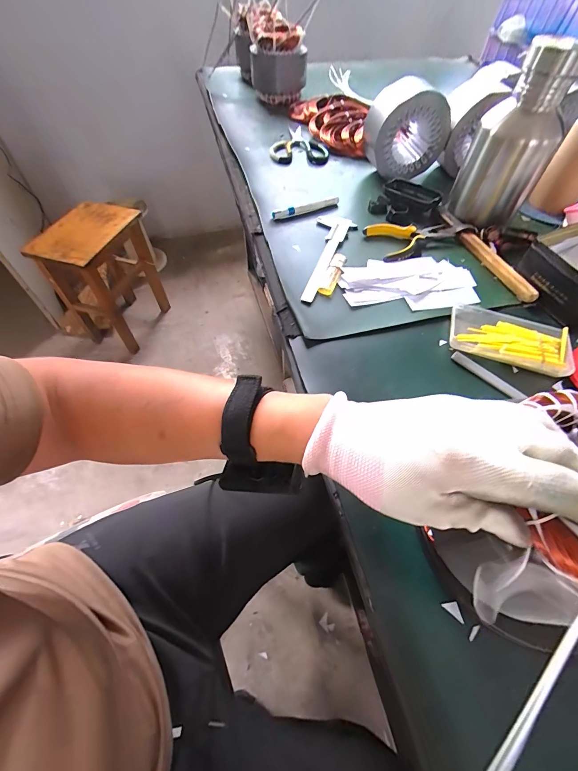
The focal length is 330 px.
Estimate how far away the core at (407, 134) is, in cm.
68.0
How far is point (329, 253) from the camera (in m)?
0.543
